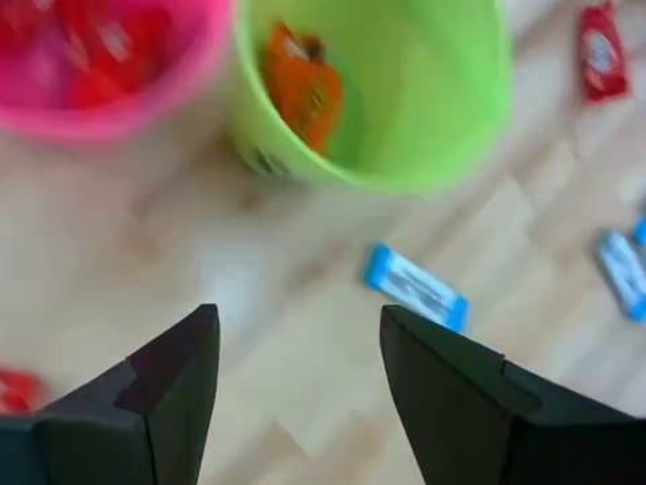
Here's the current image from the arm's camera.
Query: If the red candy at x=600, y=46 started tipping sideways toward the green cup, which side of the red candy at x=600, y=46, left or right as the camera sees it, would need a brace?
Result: left
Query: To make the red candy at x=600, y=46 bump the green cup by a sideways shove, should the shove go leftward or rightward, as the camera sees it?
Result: leftward
